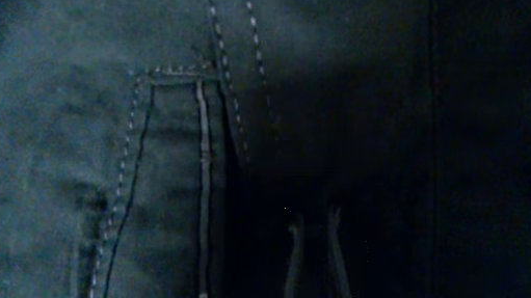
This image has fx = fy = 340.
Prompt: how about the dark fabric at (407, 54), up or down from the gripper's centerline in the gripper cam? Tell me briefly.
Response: Up, in the camera frame.

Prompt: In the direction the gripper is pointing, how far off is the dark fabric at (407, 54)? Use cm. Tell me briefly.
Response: 0.9 cm or so.

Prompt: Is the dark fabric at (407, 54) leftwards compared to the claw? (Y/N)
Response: N

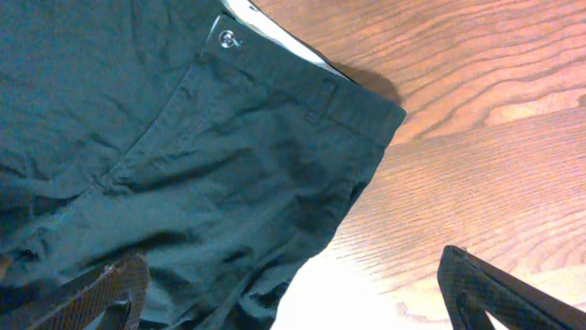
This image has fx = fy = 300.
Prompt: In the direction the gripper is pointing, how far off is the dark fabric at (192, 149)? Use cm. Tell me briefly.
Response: 21.7 cm or so.

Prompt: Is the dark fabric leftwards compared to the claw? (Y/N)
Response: Y

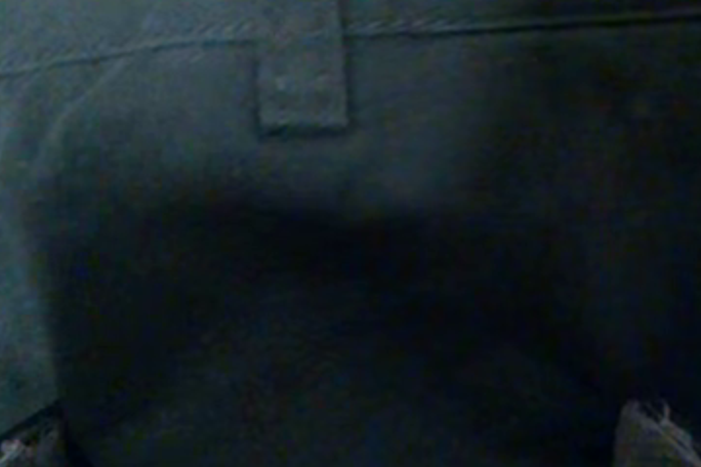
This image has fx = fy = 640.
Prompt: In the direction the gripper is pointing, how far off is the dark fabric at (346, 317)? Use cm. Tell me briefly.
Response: 1.3 cm or so.

